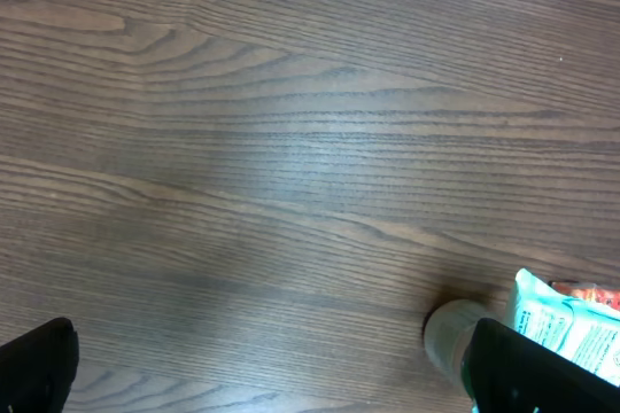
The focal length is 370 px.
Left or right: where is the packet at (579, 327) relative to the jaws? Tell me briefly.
Measured against the claw, the packet at (579, 327) lies right.
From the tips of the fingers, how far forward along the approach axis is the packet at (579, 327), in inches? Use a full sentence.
The fingertips would draw level with the packet at (579, 327) after a forward move of 3.7 in.
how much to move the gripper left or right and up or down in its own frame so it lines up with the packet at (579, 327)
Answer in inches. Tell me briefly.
You'd move 7.2 in right and 3.4 in down.
